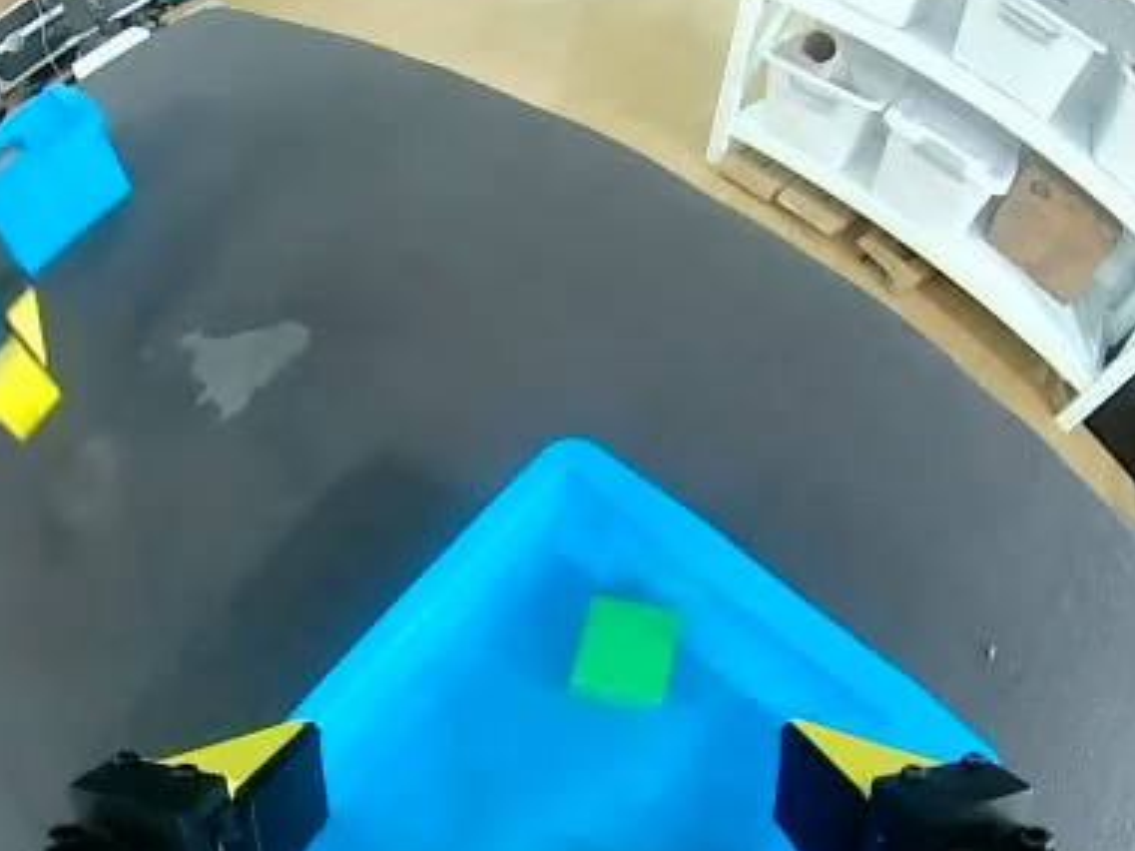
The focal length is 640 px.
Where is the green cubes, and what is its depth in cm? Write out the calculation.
Position in the image: (621, 654)
Opposite edges: (615, 702), (638, 603)
Size in the image = √((638 - 615)² + (702 - 603)²) = 102 px
Real size ≈ 3.3 cm
Distance from the camera = focal length × real size / size in the image = 640 × 3.3 / 102 = 20.7 cm
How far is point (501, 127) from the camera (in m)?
0.351
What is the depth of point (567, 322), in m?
0.286
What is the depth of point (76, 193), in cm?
28.3
